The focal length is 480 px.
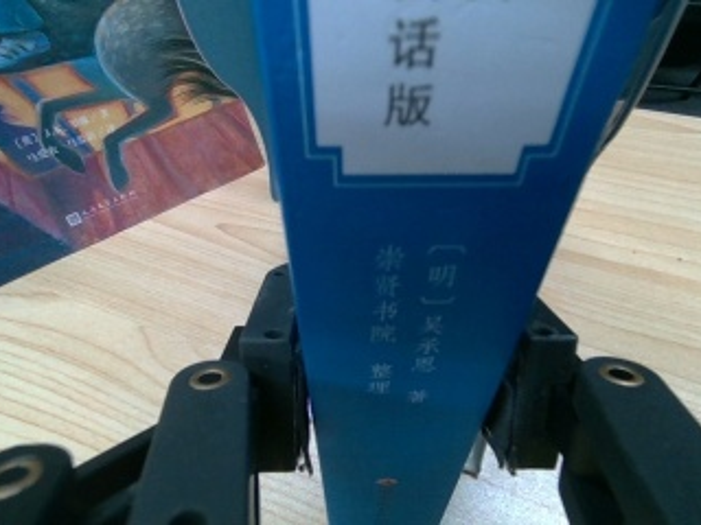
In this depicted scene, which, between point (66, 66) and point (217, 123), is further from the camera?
point (217, 123)

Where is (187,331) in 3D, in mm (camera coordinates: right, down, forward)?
(-62, 26, 180)

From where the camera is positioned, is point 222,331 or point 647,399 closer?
point 647,399

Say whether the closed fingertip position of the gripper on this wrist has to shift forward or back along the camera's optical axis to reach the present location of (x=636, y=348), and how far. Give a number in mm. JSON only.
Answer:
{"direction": "forward", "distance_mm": 58}

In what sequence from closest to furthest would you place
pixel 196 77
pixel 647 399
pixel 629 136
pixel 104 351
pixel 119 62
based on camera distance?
pixel 647 399 < pixel 104 351 < pixel 119 62 < pixel 196 77 < pixel 629 136

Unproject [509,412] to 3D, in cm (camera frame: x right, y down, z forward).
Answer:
(2.5, 2.4, 7.7)

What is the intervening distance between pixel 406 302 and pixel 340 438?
1.25 inches

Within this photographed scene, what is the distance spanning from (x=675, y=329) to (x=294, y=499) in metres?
0.148

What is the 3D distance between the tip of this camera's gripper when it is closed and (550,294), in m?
0.105

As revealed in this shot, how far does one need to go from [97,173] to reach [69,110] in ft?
0.092

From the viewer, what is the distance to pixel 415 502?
0.092m

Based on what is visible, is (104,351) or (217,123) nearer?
(104,351)

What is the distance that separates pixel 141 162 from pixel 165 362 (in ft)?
0.323

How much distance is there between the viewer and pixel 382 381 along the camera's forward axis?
0.069 m

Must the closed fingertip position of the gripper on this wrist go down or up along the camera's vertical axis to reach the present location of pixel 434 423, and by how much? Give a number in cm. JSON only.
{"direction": "down", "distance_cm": 1.9}

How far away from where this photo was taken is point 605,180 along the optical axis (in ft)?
0.787

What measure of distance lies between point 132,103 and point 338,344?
0.189m

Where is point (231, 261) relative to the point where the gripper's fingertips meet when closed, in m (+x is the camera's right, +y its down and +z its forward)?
(-0.059, -0.007, 0.094)

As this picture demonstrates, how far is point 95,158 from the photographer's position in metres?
0.205

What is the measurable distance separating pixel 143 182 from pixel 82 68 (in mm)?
53

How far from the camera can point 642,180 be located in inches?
9.40

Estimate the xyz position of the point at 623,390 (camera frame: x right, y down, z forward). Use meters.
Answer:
(0.037, 0.017, 0.065)

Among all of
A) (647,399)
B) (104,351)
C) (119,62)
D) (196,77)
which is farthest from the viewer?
(196,77)

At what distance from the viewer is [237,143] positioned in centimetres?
24.4

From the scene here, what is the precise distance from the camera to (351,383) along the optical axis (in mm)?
70

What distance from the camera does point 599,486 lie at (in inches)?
2.63

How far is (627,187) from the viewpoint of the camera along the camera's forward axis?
0.772 feet
